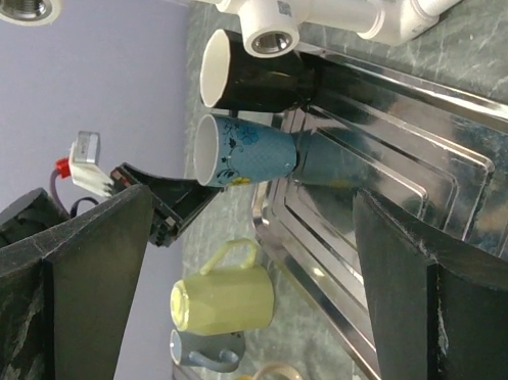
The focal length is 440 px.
Would the part of the metal tray at (404, 137) survive a crop that discards the right half of the image? -> No.
In a coordinate system for this image where y increases upward, would the blue mug at (244, 154) get a lower y value than the yellow mug at (221, 297)? -> No.
